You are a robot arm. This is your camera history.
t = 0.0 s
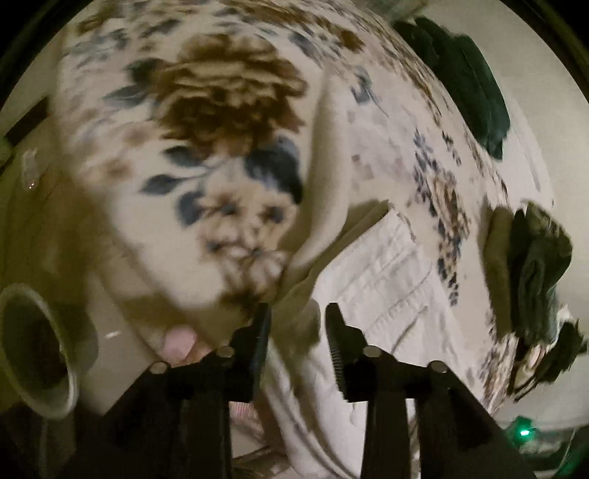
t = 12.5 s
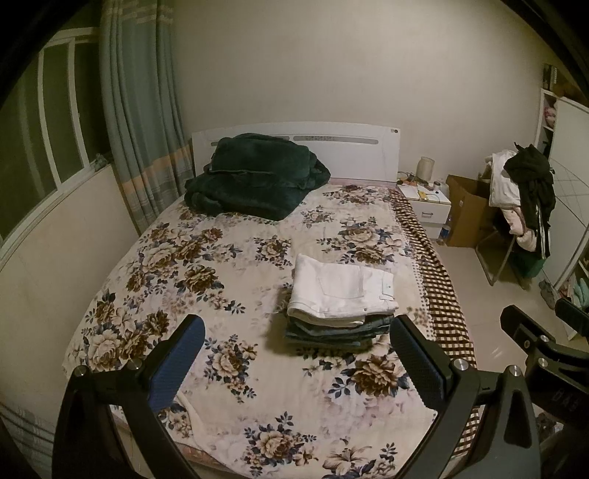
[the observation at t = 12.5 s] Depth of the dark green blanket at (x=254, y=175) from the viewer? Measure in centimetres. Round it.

118

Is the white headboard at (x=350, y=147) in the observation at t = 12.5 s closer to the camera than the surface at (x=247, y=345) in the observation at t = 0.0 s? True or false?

false

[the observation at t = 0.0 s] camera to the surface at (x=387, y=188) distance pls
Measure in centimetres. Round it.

19

